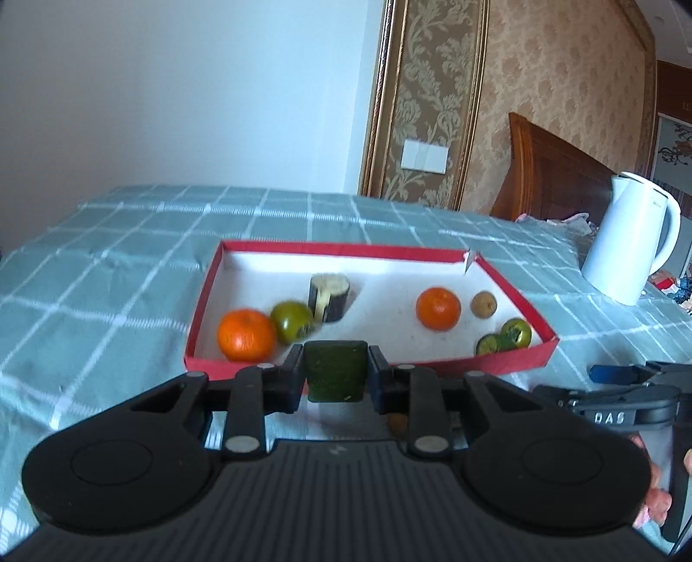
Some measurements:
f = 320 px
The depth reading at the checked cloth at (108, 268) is 31.1 cm.
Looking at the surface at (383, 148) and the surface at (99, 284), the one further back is the surface at (383, 148).
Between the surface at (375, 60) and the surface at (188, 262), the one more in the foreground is the surface at (188, 262).
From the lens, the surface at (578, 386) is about 23.4 cm away.
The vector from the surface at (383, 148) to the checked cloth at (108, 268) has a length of 77.7 cm.
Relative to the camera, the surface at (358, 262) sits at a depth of 37.4 cm.
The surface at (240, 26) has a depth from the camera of 65.0 cm.
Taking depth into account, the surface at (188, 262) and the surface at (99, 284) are 11.2 cm apart.
